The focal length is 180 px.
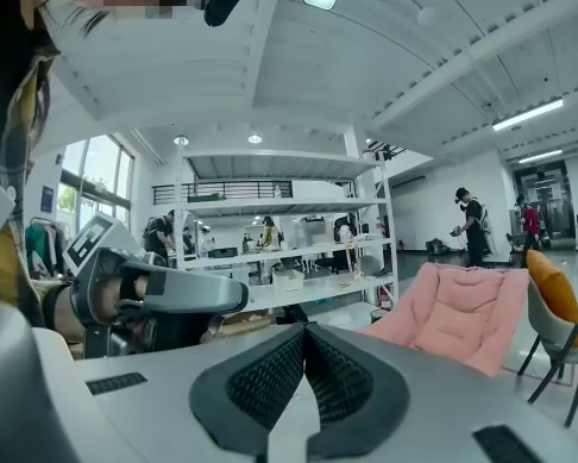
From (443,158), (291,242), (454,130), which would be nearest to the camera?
(291,242)

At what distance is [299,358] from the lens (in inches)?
3.82

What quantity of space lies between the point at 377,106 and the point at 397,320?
279.1 cm

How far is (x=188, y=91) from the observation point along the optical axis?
1.683 meters

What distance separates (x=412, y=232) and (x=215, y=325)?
6.200m

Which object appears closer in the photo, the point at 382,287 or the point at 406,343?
the point at 406,343

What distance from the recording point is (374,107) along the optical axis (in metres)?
2.182

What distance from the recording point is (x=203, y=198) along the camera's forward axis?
1411mm

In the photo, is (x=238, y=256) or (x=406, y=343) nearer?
(x=406, y=343)

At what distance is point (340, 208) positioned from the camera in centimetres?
205.6

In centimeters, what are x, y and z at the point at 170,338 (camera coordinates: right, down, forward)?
(-12.0, 10.5, 14.8)

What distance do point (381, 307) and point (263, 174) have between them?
218.6 centimetres

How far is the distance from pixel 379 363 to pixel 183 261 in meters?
1.474

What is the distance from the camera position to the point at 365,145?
223.7cm

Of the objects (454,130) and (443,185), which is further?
(443,185)

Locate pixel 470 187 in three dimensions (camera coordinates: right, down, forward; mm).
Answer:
(4488, -1127, 3144)

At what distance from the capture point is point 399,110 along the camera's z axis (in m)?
1.942

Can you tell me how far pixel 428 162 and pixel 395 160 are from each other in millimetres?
975

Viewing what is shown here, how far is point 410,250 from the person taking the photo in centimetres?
503.7

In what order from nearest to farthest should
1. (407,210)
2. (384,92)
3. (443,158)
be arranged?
1. (384,92)
2. (443,158)
3. (407,210)

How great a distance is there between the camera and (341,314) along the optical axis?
195.5 centimetres

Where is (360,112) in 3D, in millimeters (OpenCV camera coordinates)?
(1067, -1836, 2323)

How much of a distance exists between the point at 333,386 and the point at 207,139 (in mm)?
5075
